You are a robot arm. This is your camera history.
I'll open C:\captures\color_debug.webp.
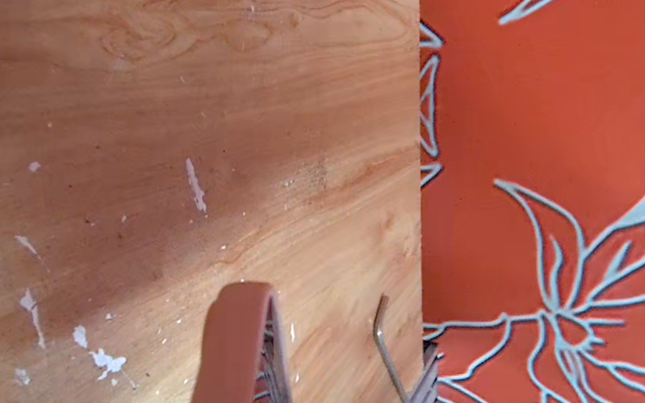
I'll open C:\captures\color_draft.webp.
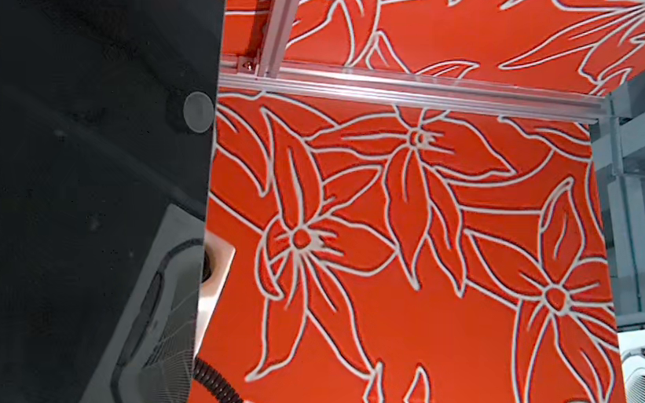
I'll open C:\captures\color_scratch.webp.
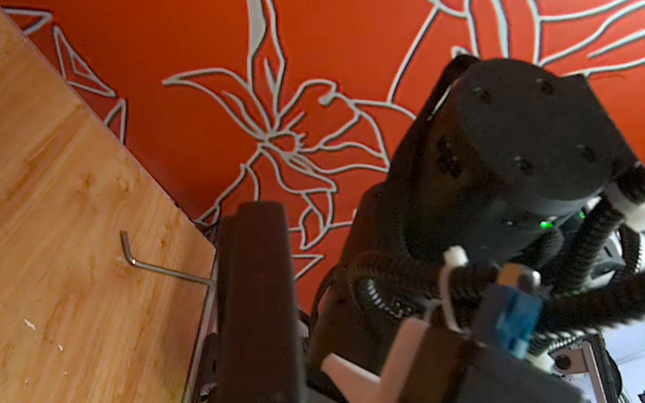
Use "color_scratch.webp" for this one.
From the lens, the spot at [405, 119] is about 74 cm away.
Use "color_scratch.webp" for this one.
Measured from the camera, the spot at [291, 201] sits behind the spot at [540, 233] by 61 cm.
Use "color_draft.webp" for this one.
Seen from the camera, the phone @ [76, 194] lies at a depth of 9 cm.
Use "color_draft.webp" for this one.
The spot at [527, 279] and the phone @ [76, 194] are 84 cm apart.
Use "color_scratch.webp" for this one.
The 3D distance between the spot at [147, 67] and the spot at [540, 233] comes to 61 cm.
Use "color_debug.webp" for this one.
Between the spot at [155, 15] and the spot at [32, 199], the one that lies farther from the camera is the spot at [155, 15].
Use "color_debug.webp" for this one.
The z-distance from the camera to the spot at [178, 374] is 25 cm.
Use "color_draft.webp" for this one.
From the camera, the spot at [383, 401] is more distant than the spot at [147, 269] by 63 cm.
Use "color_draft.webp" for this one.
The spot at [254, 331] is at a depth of 72 cm.
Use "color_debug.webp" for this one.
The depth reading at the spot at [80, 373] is 20 cm.
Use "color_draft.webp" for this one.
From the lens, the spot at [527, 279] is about 84 cm away.
